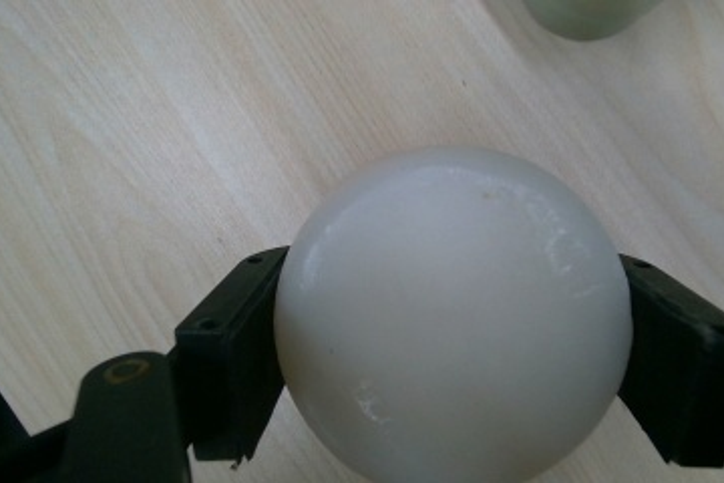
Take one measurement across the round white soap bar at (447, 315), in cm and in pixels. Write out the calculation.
Actual size ~ 6.2 cm
Edge pixels: (276, 315), (628, 315)
Size in pixels = 628 - 276 = 352 px
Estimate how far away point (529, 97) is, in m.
0.136
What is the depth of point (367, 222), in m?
0.071
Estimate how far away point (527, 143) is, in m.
0.137
